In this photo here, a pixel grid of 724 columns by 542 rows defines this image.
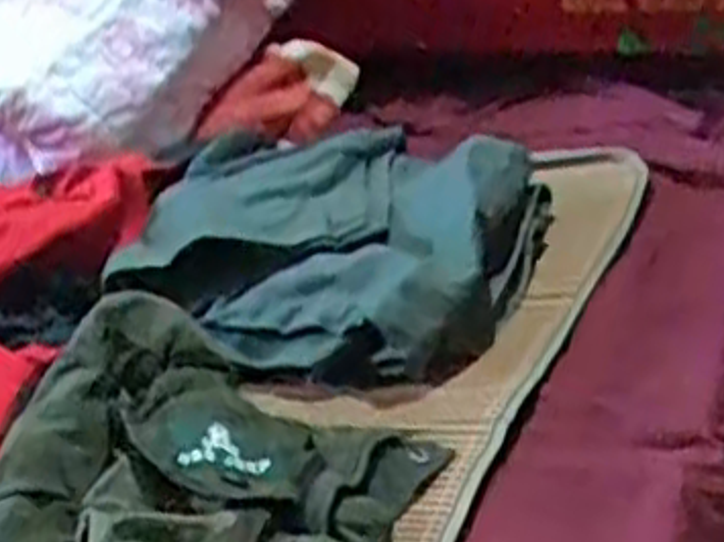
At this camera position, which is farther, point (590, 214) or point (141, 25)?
point (141, 25)

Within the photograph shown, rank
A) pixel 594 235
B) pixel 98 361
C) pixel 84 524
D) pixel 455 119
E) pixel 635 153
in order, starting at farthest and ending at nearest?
pixel 455 119
pixel 635 153
pixel 594 235
pixel 98 361
pixel 84 524

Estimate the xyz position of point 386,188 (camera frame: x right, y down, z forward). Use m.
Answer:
(0.018, -0.061, 0.942)

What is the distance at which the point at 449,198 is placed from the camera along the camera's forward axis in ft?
2.956

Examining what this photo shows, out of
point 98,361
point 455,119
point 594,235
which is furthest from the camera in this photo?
point 455,119

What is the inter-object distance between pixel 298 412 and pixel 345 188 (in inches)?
8.57

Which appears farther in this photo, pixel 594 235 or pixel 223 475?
pixel 594 235

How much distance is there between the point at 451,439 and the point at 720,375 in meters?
0.172

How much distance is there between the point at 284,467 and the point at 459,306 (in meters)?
0.169

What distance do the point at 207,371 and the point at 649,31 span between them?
0.595 m

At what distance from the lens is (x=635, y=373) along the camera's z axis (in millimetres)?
753

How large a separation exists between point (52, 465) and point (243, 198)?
31.1 cm

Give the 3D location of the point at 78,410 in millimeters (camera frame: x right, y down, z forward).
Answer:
(-151, 75, 686)

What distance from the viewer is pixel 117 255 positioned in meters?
0.949

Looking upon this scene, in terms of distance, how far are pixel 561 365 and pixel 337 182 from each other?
257 millimetres

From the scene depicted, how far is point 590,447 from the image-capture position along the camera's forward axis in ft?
2.315

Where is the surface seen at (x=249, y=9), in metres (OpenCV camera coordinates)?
(-0.105, -0.246, 1.200)

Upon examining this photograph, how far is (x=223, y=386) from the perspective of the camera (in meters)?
0.718

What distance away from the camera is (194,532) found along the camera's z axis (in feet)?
1.986

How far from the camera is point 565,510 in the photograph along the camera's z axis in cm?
66.2

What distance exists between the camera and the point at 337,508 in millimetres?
644

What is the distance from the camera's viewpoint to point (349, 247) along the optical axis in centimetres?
84.7

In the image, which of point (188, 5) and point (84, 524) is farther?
point (188, 5)
